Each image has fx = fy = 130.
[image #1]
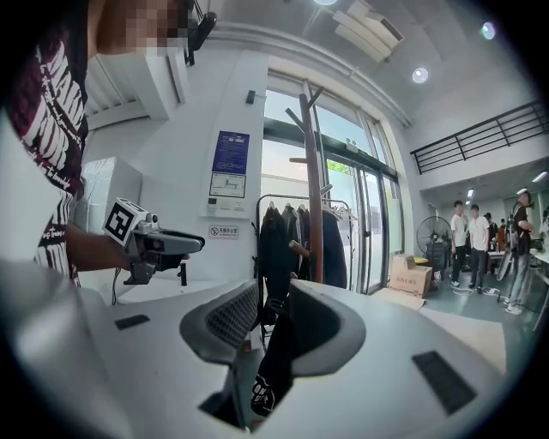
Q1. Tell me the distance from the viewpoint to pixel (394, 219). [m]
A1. 2.36 meters

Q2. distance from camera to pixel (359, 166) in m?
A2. 2.05 meters

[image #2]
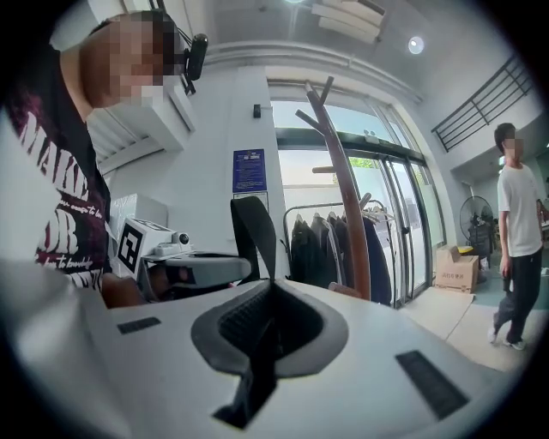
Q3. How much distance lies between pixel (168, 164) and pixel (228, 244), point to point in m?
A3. 1.13 meters

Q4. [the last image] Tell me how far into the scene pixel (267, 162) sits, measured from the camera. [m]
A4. 1.15 meters

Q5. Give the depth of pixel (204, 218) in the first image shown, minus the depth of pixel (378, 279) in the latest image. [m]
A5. 0.31 meters

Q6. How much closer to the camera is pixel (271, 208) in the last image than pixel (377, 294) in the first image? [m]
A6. 0.74 meters

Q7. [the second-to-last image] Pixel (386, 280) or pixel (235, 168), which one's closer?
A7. pixel (235, 168)

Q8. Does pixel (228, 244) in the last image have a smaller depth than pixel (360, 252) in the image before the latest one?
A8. yes

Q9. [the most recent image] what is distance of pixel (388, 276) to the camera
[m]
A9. 0.67 meters

